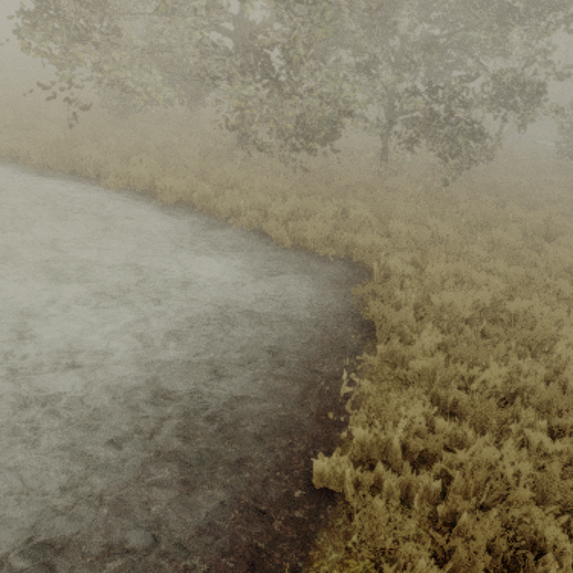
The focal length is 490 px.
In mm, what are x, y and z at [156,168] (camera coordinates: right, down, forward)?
(-3381, -3182, 12985)

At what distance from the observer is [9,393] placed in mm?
5794

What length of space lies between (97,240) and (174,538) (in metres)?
6.57

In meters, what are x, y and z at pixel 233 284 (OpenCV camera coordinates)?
(-0.88, -0.08, 8.58)

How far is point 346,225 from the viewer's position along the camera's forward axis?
10857 millimetres

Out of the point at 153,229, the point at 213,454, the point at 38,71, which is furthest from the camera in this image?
the point at 38,71

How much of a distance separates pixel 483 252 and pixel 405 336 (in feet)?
12.9

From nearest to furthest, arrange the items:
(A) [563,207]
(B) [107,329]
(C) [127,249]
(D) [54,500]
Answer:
(D) [54,500], (B) [107,329], (C) [127,249], (A) [563,207]

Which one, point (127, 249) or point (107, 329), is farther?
point (127, 249)

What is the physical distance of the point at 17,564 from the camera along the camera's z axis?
4.17 meters

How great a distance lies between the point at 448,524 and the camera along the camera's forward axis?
471cm

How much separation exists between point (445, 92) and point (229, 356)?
32.6 ft

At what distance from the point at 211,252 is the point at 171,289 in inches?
64.0

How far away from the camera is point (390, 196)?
13.4m

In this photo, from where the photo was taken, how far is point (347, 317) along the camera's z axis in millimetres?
7920

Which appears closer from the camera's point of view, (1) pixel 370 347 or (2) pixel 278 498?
(2) pixel 278 498

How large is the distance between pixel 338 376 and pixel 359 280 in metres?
3.06

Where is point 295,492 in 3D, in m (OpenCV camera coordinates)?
(0.12, 1.87, 4.88)

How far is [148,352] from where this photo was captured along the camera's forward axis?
6.65m

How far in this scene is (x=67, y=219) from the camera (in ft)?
34.2

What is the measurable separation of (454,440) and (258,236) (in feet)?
20.6

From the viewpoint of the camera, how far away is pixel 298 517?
465 centimetres
